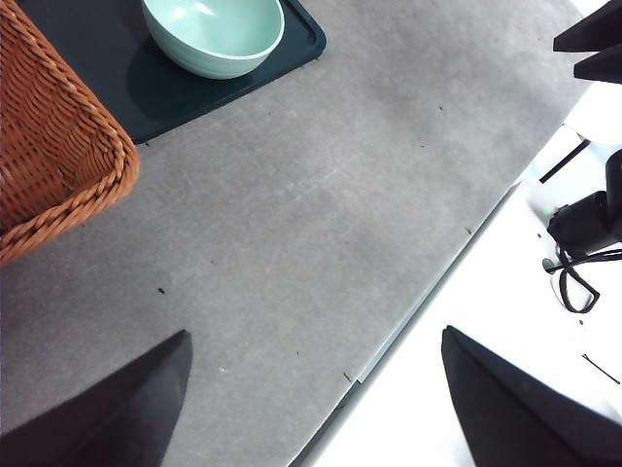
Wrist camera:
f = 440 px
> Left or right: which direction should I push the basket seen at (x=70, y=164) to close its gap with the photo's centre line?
right
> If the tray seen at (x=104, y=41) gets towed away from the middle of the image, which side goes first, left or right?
left
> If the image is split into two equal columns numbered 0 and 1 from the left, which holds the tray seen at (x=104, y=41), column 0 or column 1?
column 0
